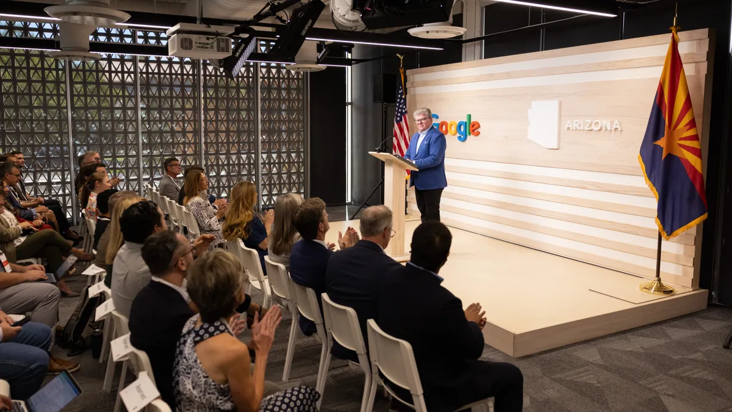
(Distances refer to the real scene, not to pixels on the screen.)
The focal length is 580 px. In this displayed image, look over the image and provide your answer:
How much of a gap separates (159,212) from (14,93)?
771 cm

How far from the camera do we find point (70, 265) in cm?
564

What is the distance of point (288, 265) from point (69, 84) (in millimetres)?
7654

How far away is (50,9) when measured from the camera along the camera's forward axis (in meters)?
4.78

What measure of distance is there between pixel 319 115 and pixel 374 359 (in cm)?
961

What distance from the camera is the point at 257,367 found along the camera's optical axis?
237cm

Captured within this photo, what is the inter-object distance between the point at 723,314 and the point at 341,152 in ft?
27.5

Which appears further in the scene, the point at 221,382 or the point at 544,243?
the point at 544,243

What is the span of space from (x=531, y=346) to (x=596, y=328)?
739 millimetres

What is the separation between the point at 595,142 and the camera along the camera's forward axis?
6.62m

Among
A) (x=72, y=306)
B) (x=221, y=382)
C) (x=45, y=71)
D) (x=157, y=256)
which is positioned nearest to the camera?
(x=221, y=382)

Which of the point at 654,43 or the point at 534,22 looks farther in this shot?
the point at 534,22

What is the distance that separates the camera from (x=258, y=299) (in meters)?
6.00

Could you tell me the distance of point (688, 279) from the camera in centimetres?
568

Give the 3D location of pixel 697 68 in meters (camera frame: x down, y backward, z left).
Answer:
(-1.31, -5.49, -3.16)

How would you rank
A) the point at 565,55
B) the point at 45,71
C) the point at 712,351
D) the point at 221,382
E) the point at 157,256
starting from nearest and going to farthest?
1. the point at 221,382
2. the point at 157,256
3. the point at 712,351
4. the point at 565,55
5. the point at 45,71

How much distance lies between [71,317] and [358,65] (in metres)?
8.80

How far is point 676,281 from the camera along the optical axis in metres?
5.81

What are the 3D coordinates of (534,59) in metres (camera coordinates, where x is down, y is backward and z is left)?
(-1.88, -7.40, -2.16)

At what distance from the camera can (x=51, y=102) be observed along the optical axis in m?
9.90

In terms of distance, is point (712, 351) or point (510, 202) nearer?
point (712, 351)

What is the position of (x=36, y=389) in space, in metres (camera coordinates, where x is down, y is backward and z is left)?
(1.04, -3.29, 1.88)

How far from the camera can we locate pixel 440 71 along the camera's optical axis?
30.2ft
